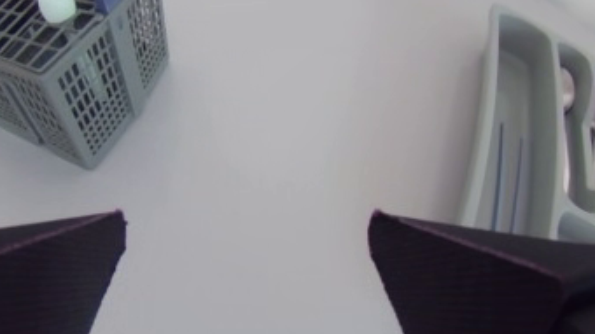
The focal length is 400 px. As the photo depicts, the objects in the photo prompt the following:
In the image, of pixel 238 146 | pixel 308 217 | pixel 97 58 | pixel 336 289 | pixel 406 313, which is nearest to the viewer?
pixel 406 313

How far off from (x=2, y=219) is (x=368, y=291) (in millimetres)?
294

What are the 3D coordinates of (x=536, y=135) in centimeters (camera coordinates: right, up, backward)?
(24.9, 2.5, -36.0)

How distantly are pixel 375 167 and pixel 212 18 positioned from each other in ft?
0.784

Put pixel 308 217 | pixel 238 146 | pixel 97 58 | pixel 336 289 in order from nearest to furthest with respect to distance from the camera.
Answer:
pixel 97 58 → pixel 336 289 → pixel 308 217 → pixel 238 146

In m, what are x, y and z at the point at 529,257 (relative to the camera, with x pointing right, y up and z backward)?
(0.037, -0.015, -0.055)

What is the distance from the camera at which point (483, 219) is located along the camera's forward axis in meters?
0.318

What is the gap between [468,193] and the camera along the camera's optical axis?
28.6 centimetres

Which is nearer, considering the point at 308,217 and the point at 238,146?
the point at 308,217

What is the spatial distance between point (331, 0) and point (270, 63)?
0.137 metres

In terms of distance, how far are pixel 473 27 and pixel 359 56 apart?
0.189 metres

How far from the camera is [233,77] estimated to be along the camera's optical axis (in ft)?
1.200

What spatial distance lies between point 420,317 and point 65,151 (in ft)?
0.971

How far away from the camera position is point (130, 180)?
29.8 cm

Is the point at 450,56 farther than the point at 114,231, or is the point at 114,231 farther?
the point at 450,56

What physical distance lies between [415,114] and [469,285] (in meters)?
0.323

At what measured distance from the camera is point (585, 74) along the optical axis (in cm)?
38.1

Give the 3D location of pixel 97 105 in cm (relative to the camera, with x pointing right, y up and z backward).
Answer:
(-14.9, 4.3, -26.8)

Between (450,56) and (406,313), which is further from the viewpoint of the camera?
(450,56)

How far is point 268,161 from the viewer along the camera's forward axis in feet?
1.063

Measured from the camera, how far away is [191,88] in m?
0.353

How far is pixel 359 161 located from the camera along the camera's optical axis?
33.5 cm

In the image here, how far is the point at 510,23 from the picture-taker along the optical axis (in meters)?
0.402
